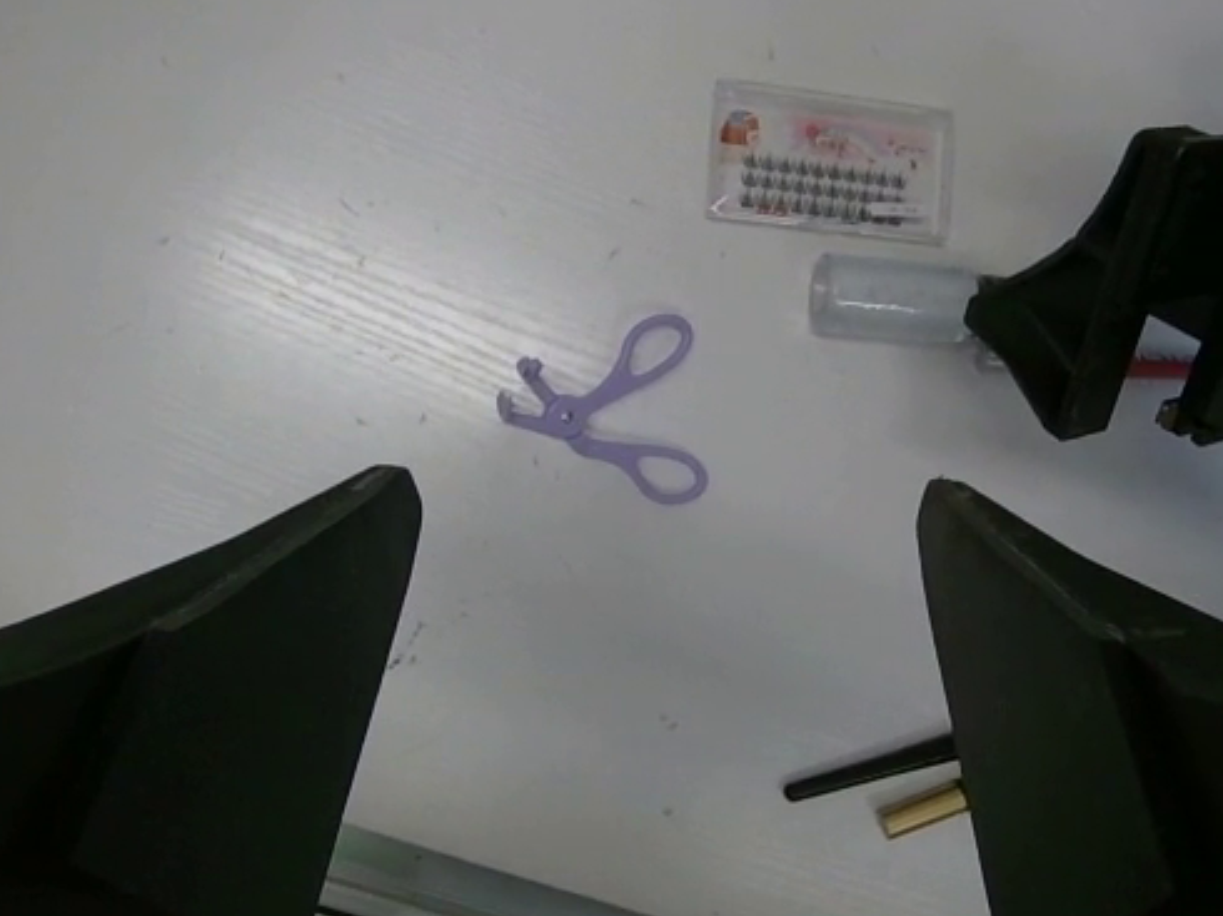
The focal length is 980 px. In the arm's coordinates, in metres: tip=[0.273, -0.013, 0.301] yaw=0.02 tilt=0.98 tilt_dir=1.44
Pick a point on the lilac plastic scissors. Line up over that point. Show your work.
Lilac plastic scissors: at (565, 418)
Going straight down, the gripper lands at: (548, 469)
Gap right in the picture ≈ 0.006 m
Gap up in the picture ≈ 0.023 m
Picture right, in the arm's axes = (cos(yaw), sin(yaw)) = (cos(0.02), sin(0.02)) = (1.000, 0.020)
Picture up, in the arm's axes = (-sin(yaw), cos(yaw)) = (-0.020, 1.000)
Move = gap right × picture right + gap up × picture up = 0.006 × (1.000, 0.020) + 0.023 × (-0.020, 1.000) = (0.006, 0.023) m
Target = tip + move = (0.273, -0.013) + (0.006, 0.023) = (0.279, 0.010) m
Length of the move = √(0.006² + 0.023²) = 0.024 m
Lined up before moving (within 0.02 m)? 0.024 ≥ 0.02, so no
